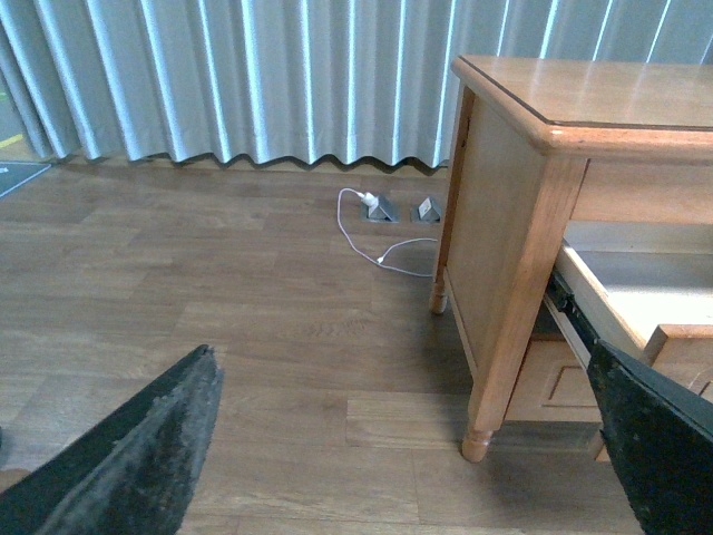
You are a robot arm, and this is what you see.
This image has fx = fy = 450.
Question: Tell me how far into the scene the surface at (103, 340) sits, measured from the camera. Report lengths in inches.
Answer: Around 35 inches

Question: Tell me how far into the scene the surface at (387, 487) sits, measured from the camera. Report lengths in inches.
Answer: Around 25 inches

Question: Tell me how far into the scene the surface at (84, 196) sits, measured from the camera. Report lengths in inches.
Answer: Around 59 inches

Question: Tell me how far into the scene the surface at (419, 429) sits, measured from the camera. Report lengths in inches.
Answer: Around 29 inches

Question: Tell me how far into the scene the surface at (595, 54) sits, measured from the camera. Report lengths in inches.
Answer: Around 58 inches

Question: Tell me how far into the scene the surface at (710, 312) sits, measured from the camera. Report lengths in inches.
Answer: Around 20 inches

